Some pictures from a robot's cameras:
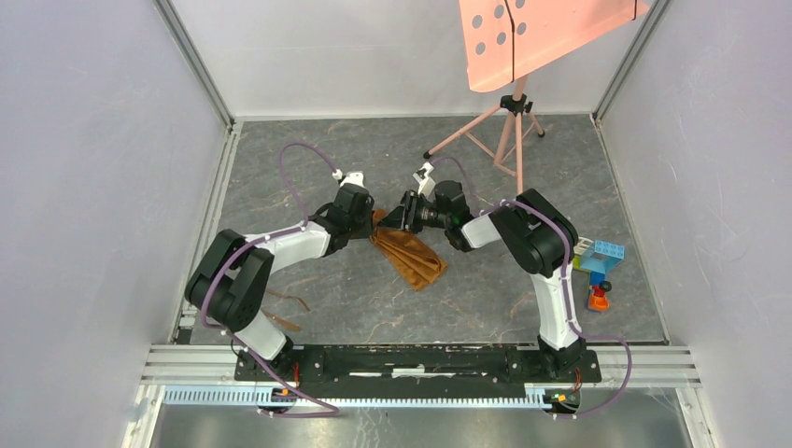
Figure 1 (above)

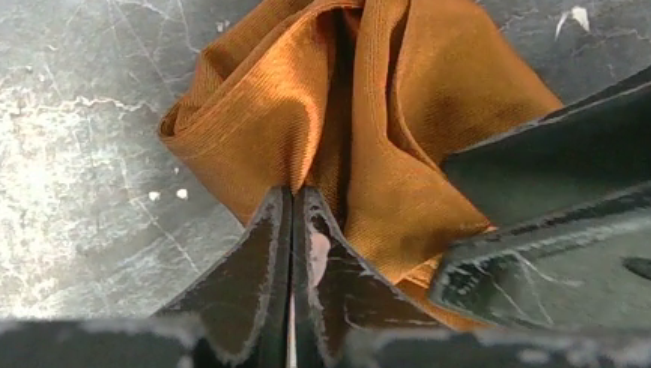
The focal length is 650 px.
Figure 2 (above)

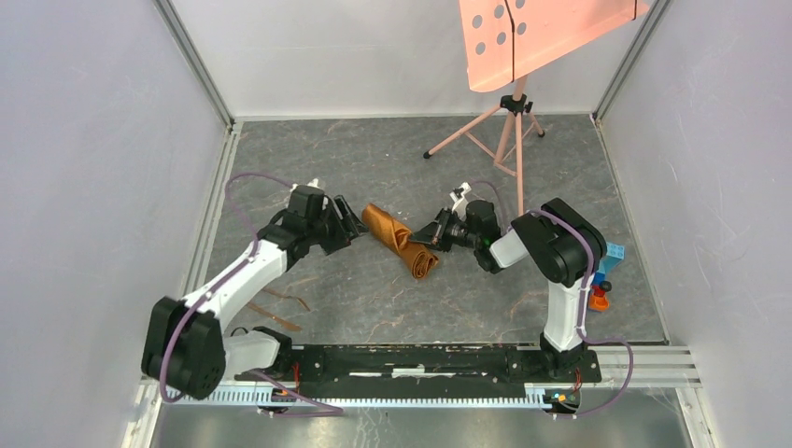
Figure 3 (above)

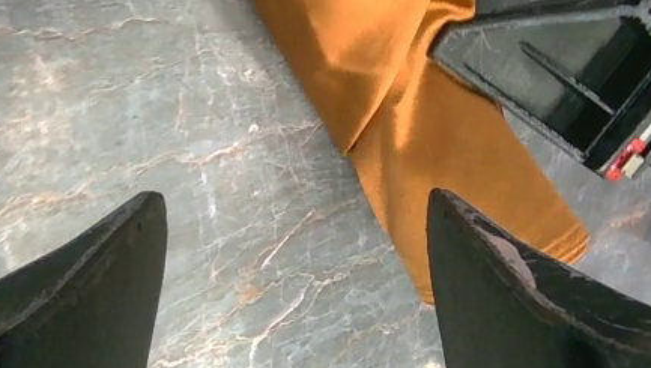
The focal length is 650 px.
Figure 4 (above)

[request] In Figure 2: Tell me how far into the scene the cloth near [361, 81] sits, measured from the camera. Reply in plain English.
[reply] From where the picture was taken, the cloth near [361, 81] is about 13.9 cm away.
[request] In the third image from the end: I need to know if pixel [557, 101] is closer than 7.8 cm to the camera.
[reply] no
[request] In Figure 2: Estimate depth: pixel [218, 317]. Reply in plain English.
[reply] The distance between the camera and pixel [218, 317] comes out to 8.0 cm.
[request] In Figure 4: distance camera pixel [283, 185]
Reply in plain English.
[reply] Pixel [283, 185] appears at a camera distance of 27.4 cm.
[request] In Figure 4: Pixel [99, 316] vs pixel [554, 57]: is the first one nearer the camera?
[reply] yes
